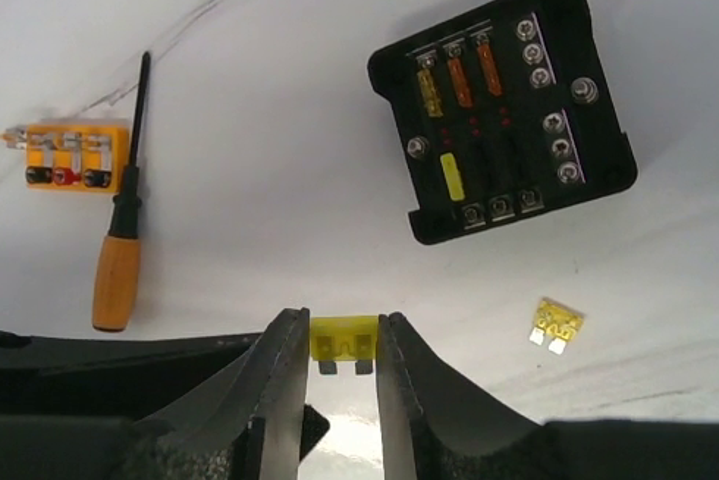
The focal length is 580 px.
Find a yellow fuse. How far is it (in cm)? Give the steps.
Pixel: (556, 323)
Edges: (534, 317), (573, 336)
Size in pixels = sqrt((573 - 534)**2 + (336 - 317)**2) = 43 px
True size ~ 1.8 cm
Depth = focal length * true size / size in pixels = 580 * 1.8 / 43 = 24.3 cm
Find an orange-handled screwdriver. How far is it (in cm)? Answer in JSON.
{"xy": [119, 262], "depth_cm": 32.1}
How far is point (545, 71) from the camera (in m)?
0.216
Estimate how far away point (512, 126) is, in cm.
22.5
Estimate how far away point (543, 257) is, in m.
0.250
